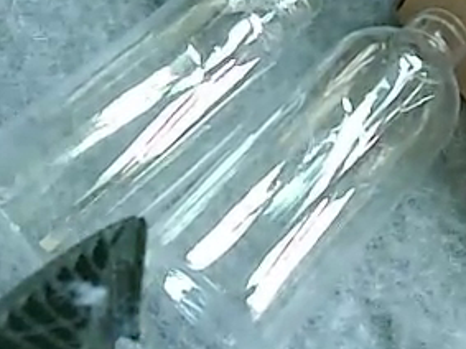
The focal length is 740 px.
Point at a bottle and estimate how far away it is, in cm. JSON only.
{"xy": [254, 249], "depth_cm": 20.2}
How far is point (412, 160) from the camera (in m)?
0.219
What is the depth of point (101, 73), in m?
0.224
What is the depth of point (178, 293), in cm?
19.4
